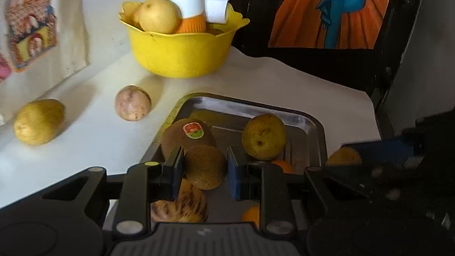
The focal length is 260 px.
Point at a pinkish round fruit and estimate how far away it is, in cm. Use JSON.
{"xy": [132, 102], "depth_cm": 31.5}
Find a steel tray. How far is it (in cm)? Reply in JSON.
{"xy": [313, 124], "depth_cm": 33.1}
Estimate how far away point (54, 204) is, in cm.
6.4
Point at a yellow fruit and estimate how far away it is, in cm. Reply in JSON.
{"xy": [38, 121], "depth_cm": 24.7}
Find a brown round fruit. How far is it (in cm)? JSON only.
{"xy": [205, 171], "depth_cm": 13.6}
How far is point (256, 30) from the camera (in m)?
0.761
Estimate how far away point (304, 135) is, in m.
0.330
